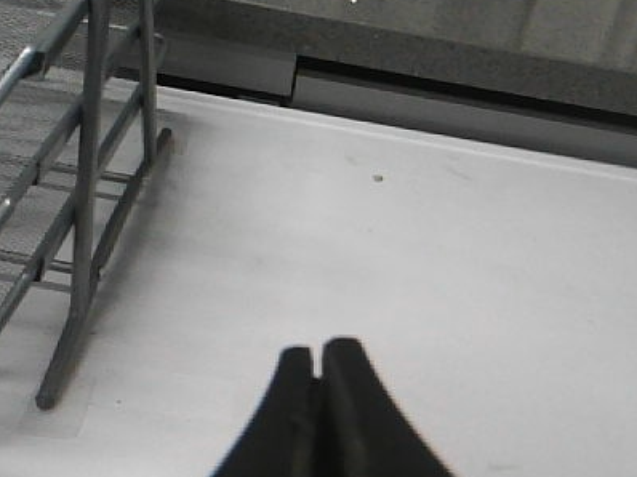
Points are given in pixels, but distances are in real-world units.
### Now find how far the point at (530, 437) is from the point at (512, 82).
12.9 inches

### Now find how far the point at (381, 429) is from the point at (324, 116).
24.8 inches

### Now find how far the point at (439, 469) is from the point at (524, 338).
18.2 inches

### Estimate the distance between the camera and the point at (381, 429).
3.5 inches

### From the viewpoint of this shot, is the point at (452, 258) under 30 inches away? Return a boolean.
true

